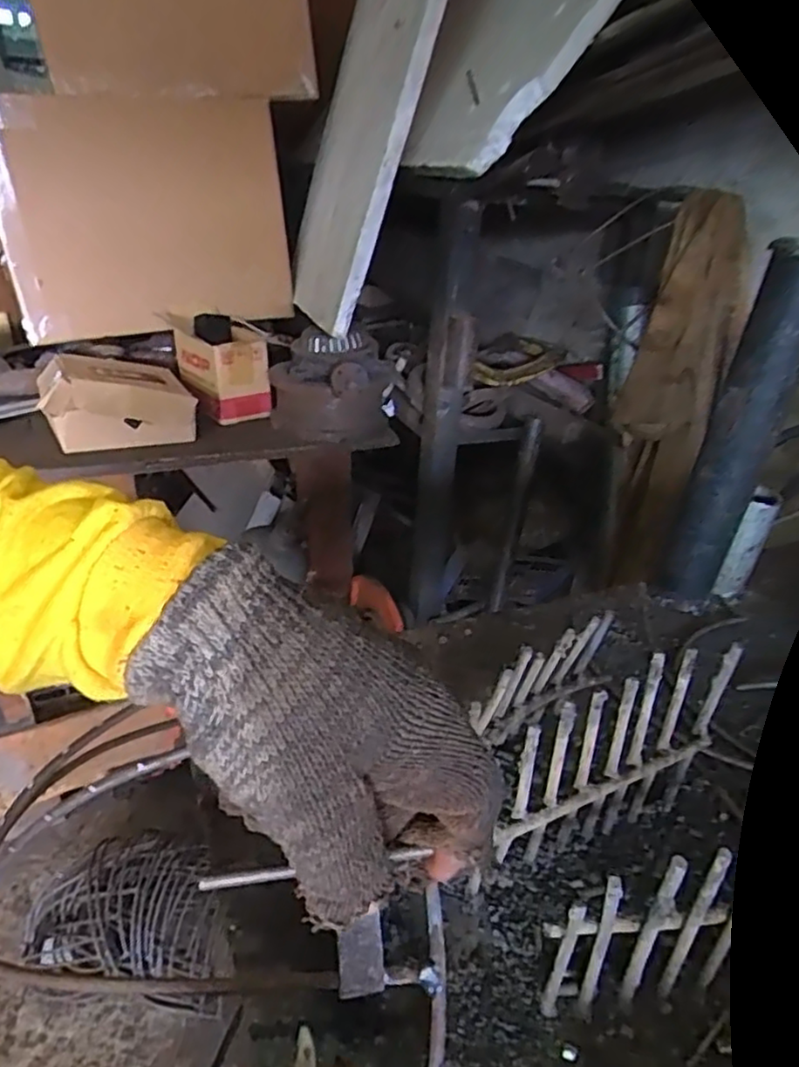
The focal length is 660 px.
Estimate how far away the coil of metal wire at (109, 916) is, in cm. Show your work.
Endpoints: (26, 923), (220, 923)
True span ≈ 33.1 cm
Apparent span = 220 − 26 = 194 px
Distance from the camera = focal length × true span ÷ apparent span = 660 × 33.1 ÷ 194 = 112.6 cm
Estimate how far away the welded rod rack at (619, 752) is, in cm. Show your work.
Endpoints: (500, 862), (742, 649)
True span ≈ 17.1 cm
Apparent span = √((742 − 500)² + (862 − 649)²) = 322 px
Distance from the camera = focal length × true span ÷ apparent span = 660 × 17.1 ÷ 322 = 35.0 cm
